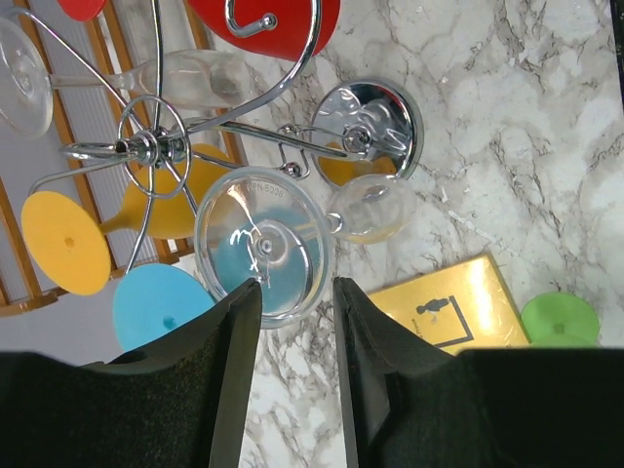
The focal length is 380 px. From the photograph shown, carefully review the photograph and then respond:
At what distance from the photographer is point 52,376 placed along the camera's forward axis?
0.037 meters

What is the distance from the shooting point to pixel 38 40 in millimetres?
510

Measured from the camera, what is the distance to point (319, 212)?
15.3 cm

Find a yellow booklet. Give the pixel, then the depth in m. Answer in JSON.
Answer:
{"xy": [453, 303], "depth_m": 0.463}

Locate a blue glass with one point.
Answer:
[157,303]

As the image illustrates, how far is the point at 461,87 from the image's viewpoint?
41.8 cm

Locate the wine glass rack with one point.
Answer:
[147, 146]

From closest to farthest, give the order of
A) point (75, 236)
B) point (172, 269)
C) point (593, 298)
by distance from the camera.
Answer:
point (172, 269), point (75, 236), point (593, 298)

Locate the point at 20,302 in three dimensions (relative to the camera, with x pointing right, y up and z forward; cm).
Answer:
(-29.8, -6.4, 38.2)

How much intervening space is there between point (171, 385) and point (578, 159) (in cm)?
44.5

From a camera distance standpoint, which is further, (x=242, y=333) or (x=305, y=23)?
(x=305, y=23)

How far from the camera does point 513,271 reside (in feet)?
1.429

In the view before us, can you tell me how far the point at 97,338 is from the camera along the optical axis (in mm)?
647

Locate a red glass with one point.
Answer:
(291, 41)

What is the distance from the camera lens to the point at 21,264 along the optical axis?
1.247 feet

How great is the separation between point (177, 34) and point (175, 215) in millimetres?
415

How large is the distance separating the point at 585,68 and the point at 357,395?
42.1 cm

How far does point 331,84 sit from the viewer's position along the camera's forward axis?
1.603ft

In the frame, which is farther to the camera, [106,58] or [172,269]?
[106,58]

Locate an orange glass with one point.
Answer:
[63, 255]

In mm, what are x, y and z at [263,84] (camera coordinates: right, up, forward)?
(-73, 218, 536)

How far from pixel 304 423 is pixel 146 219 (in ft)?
1.760
